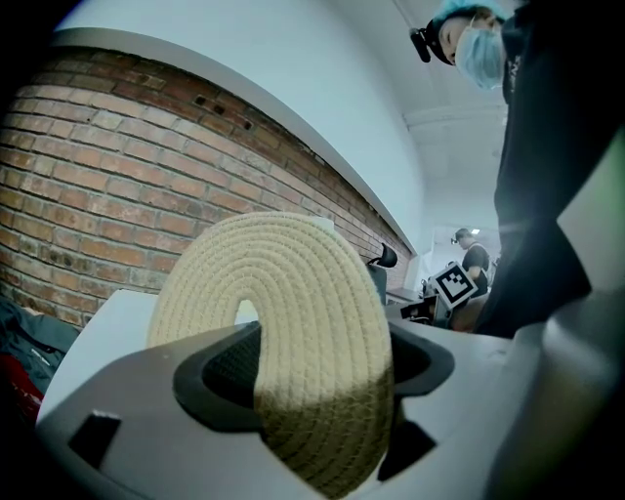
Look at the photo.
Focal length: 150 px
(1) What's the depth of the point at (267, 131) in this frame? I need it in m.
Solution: The camera sees the point at (267, 131) at a depth of 0.478 meters.
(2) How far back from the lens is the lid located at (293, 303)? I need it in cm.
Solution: The z-distance from the camera to the lid located at (293, 303) is 7.8 centimeters.
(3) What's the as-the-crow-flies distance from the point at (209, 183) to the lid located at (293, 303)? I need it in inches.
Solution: As the crow flies, the point at (209, 183) to the lid located at (293, 303) is 20.0 inches.
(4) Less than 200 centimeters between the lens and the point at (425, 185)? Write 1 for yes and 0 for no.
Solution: 0
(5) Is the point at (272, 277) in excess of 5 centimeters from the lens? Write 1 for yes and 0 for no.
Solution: 1
